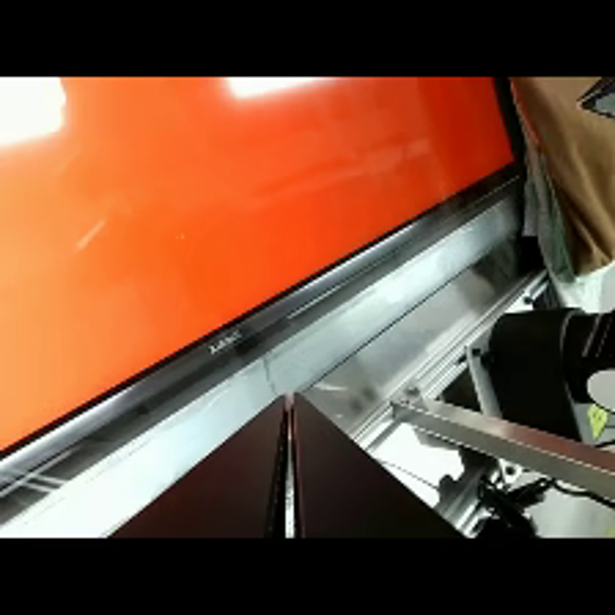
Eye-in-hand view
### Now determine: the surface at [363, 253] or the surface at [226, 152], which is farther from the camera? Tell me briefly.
The surface at [363, 253] is the more distant one.

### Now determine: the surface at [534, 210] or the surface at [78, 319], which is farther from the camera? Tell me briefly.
The surface at [534, 210] is the more distant one.

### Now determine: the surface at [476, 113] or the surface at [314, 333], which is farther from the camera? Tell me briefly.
The surface at [476, 113] is the more distant one.

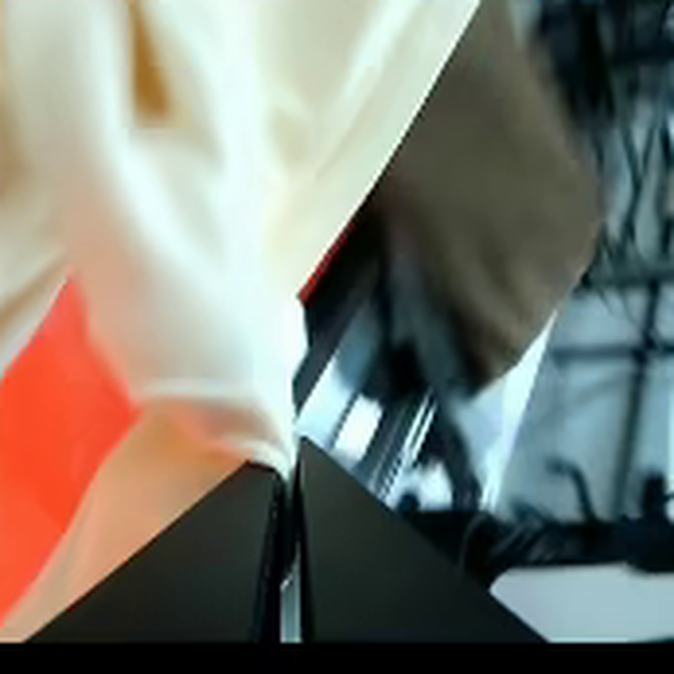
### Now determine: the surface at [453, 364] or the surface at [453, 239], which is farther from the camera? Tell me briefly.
The surface at [453, 364] is the more distant one.

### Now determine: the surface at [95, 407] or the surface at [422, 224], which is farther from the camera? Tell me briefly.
The surface at [422, 224] is the more distant one.

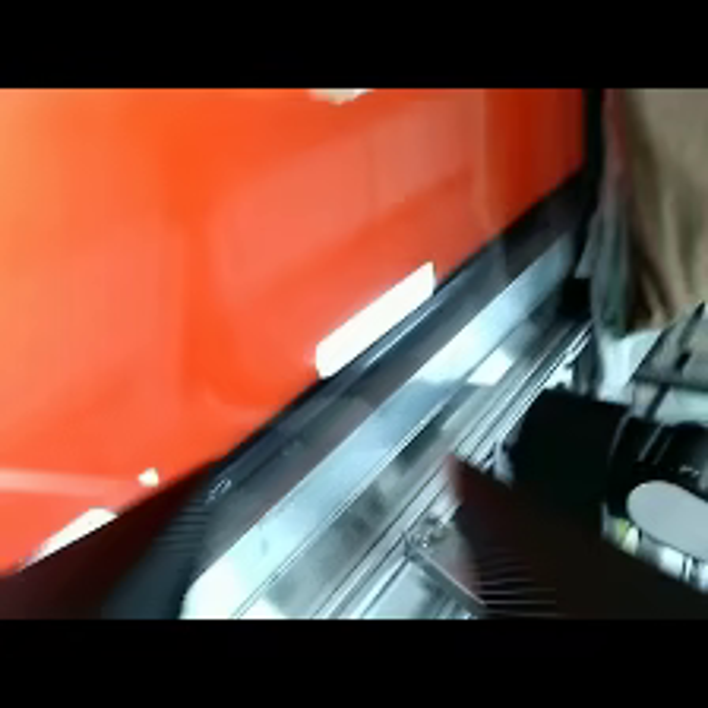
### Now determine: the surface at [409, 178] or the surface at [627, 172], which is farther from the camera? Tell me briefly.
The surface at [627, 172] is the more distant one.

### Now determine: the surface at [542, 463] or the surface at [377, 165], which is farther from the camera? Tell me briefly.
The surface at [542, 463] is the more distant one.

